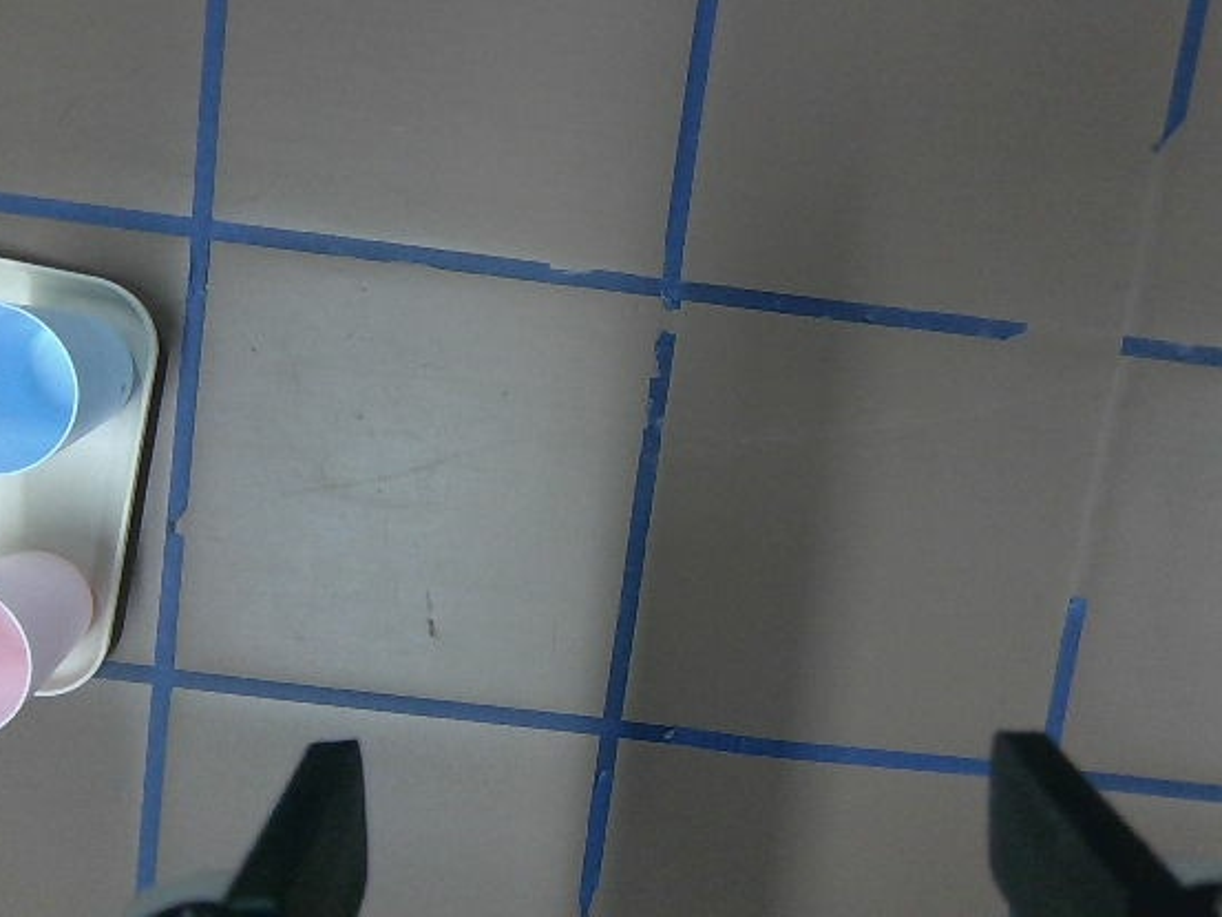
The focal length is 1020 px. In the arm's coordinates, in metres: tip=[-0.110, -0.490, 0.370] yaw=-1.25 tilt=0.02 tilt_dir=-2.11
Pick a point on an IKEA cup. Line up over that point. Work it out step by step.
IKEA cup: at (7, 385)
Spot straight below the gripper: (604, 412)
Offset right in the picture ≈ -0.289 m
Offset up in the picture ≈ 0.022 m
Picture right, in the arm's axes = (cos(yaw), sin(yaw)) = (cos(-1.25), sin(-1.25)) = (0.315, -0.949)
Picture up, in the arm's axes = (-sin(yaw), cos(yaw)) = (0.949, 0.315)
Move = offset right × picture right + offset up × picture up = -0.289 × (0.315, -0.949) + 0.022 × (0.949, 0.315) = (-0.070, 0.281) m
Goal = tip + move = (-0.110, -0.490) + (-0.070, 0.281) = (-0.180, -0.209) m
Length of the move = √((-0.070)² + 0.281²) = 0.290 m
Lined up to begin with (within 0.02 m)? 0.290 ≥ 0.02, so no
